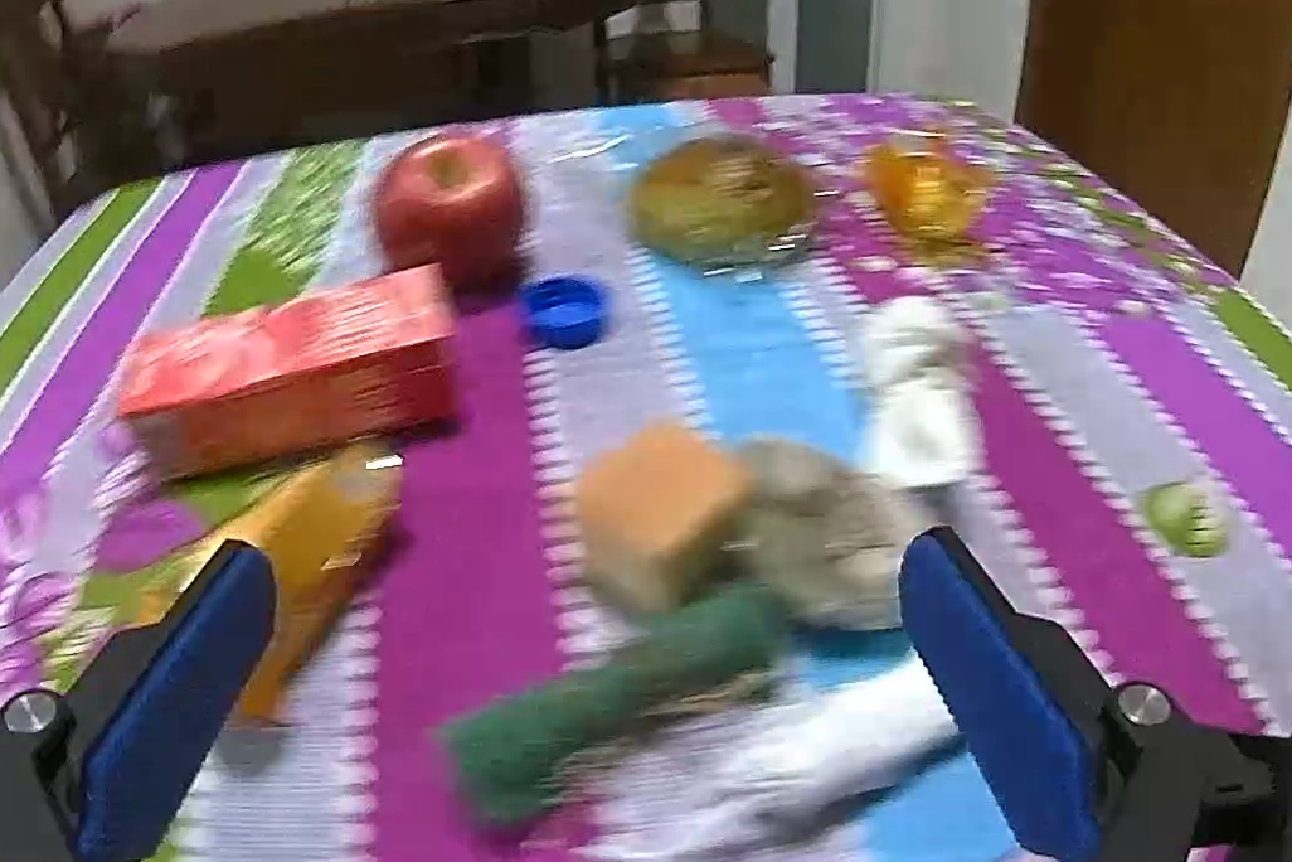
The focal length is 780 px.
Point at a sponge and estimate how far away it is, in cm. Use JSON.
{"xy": [666, 512], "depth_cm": 21.3}
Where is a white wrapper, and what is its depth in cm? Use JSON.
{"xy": [824, 764], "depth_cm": 15.9}
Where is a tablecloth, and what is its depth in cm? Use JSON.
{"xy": [1088, 410], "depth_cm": 27.7}
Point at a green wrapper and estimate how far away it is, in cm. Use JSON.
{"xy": [610, 720], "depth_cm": 17.3}
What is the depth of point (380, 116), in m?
1.336
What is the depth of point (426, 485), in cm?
27.3
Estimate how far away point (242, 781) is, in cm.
17.5
